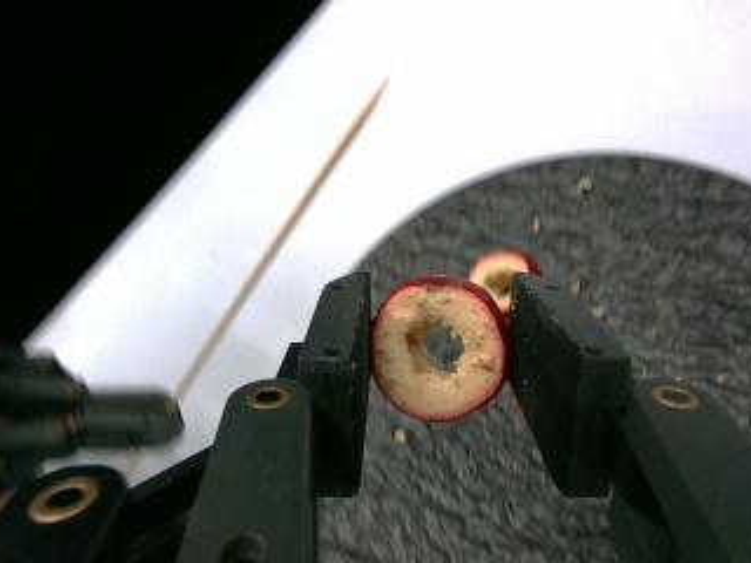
Measured across, the red slice at pixel (x=437, y=301) comes to 2.2 cm.
In camera coordinates, the red slice at pixel (x=437, y=301) has a depth of 8.4 cm.
